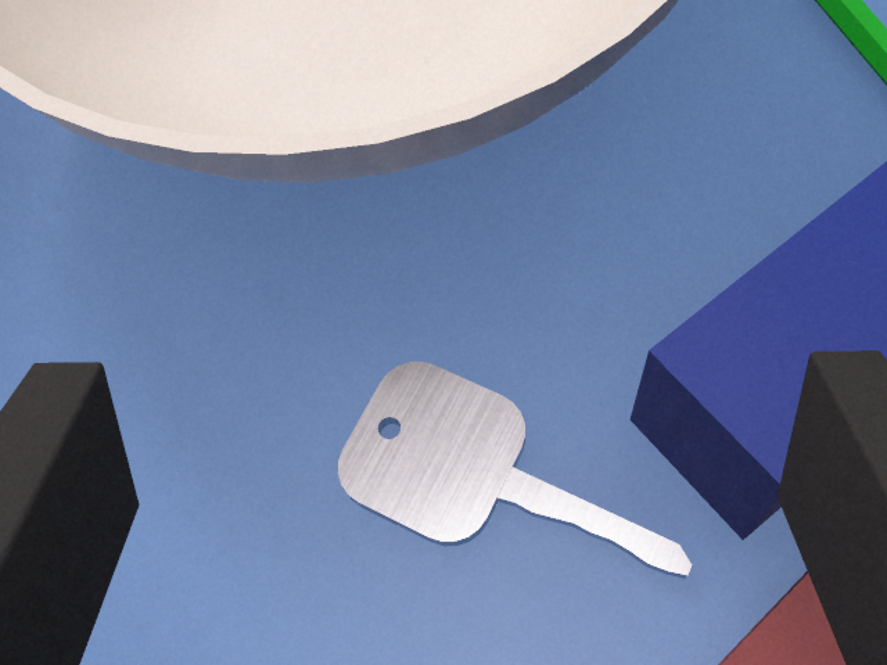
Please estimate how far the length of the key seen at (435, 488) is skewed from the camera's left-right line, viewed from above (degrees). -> 27
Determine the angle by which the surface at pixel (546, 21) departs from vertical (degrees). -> 57
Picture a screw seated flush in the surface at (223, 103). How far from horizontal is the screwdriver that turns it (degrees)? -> 59
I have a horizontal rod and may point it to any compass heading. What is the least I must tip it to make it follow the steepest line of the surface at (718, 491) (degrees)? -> 90
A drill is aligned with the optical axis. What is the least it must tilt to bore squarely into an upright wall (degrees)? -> 65
